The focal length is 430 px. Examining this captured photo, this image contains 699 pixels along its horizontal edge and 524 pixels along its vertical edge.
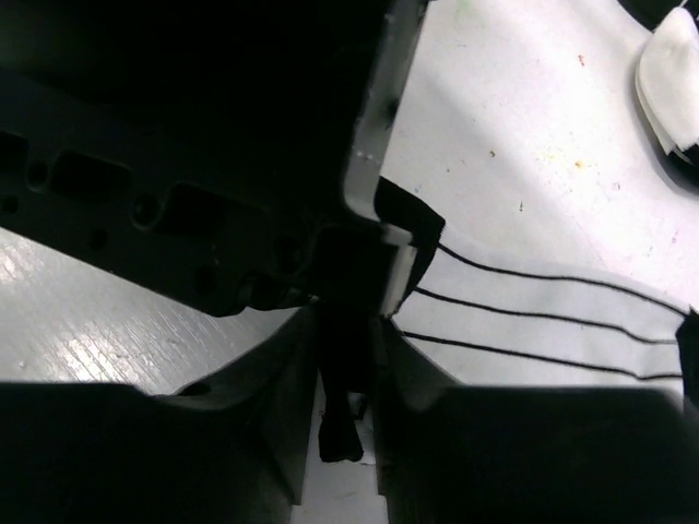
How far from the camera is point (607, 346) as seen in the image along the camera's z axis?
0.584 ft

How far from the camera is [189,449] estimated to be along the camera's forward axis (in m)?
0.05

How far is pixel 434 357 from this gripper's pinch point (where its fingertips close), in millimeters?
39

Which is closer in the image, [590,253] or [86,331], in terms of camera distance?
[86,331]

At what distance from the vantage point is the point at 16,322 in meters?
0.13

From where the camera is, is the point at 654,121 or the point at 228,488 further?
the point at 654,121

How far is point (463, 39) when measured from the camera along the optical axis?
0.19 m

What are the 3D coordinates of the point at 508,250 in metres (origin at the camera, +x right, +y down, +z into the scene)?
(0.062, -0.004, 0.177)

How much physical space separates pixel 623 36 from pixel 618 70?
2.1 cm

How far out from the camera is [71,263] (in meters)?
0.14

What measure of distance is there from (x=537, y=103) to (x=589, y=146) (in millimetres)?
31

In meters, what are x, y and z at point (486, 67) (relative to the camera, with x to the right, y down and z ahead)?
(0.058, -0.087, 0.193)

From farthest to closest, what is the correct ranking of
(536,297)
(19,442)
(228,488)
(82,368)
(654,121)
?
(654,121)
(536,297)
(82,368)
(228,488)
(19,442)

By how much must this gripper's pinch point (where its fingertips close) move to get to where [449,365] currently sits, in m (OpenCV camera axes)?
(0.039, 0.021, 0.011)

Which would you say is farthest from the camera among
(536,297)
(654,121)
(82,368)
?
(654,121)

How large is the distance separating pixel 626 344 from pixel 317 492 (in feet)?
0.46

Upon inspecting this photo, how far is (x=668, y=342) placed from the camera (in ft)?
0.60

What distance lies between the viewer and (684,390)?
0.586 feet

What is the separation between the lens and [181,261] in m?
0.06

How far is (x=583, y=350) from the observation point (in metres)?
0.17

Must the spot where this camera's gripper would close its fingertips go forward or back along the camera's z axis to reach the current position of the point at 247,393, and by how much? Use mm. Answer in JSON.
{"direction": "back", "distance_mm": 76}

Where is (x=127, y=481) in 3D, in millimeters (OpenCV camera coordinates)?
(-20, 19, 37)

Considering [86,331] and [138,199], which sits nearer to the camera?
[138,199]

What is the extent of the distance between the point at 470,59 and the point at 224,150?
6.76 inches

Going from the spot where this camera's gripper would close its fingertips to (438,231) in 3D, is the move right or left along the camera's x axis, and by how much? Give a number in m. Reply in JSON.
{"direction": "right", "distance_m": 0.037}

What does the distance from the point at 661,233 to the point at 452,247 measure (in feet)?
0.35

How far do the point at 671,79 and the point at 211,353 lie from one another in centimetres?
22.4
